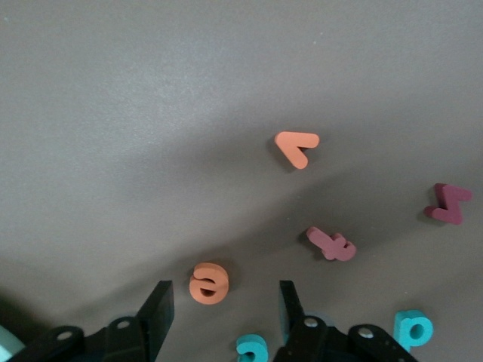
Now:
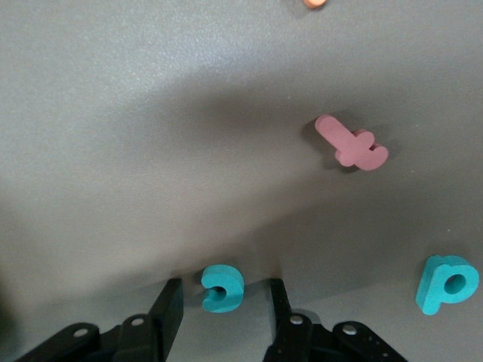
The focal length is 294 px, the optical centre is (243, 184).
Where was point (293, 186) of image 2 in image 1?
[296, 274]
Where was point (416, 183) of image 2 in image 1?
[378, 263]
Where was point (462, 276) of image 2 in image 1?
[420, 325]
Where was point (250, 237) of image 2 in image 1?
[269, 312]
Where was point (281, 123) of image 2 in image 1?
[284, 234]
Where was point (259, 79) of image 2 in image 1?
[268, 209]
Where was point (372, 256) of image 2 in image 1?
[356, 316]
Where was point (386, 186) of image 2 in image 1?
[358, 267]
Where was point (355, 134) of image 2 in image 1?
[333, 238]
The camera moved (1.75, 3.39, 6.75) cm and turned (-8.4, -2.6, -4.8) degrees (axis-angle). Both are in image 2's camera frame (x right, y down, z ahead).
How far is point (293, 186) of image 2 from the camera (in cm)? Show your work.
Same point in image 1: (296, 274)
Lens distortion: small
With the camera's turn undone = (296, 274) rotated by (8.4, 2.6, 4.8) degrees = (302, 234)
Shift in y = 234 - 186 = 48 px
Pixels from centre = 234 - 184 = 50 px
Depth = (focal length * move down - pixels from centre * move ahead) / shift = (294 * 3.39 - 50 * 6.75) / 48 = (996.66 - 337.5) / 48 = 659.16 / 48 = 13.7 cm
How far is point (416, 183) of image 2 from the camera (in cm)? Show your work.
Same point in image 1: (378, 263)
Lens distortion: small
With the camera's turn undone = (378, 263) rotated by (8.4, 2.6, 4.8) degrees = (385, 231)
Shift in y = 231 - 183 = 48 px
Pixels from centre = 231 - 184 = 47 px
Depth = (focal length * move down - pixels from centre * move ahead) / shift = (294 * 3.39 - 47 * 6.75) / 48 = (996.66 - 317.25) / 48 = 679.41 / 48 = 14.2 cm
